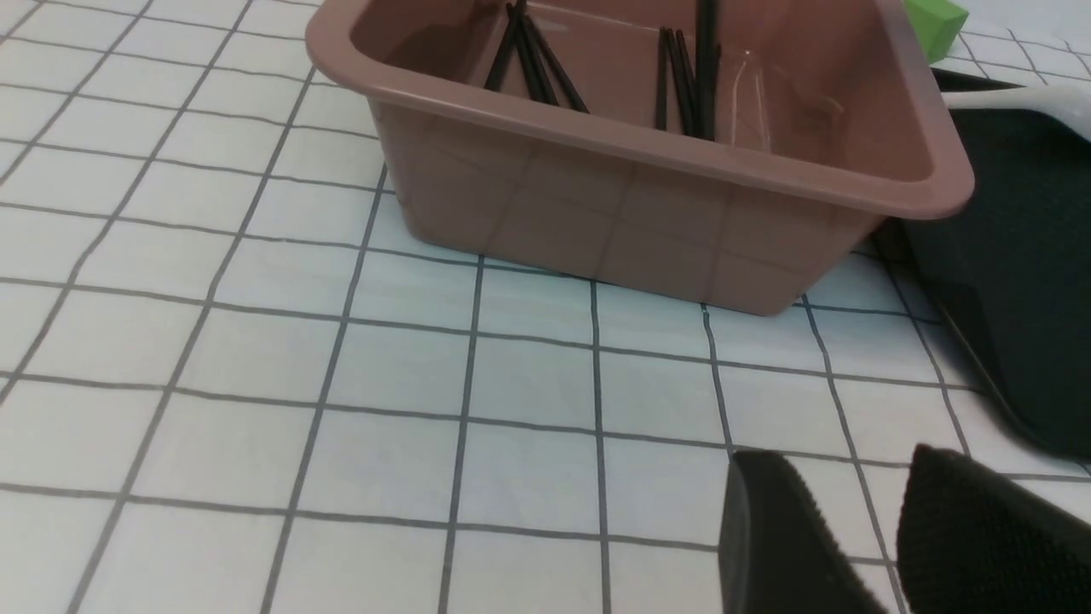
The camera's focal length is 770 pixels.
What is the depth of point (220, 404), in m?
0.27
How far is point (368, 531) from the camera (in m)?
0.24
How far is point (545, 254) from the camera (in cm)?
33.5
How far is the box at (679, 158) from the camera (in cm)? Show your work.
Actual span ≈ 21.7 cm
Opposite edges: (384, 158), (967, 158)
Apparent span = 967 - 384 = 583 px
Distance from the camera = focal length · actual span / apparent span = 770 · 21.7 / 583 = 28.7 cm
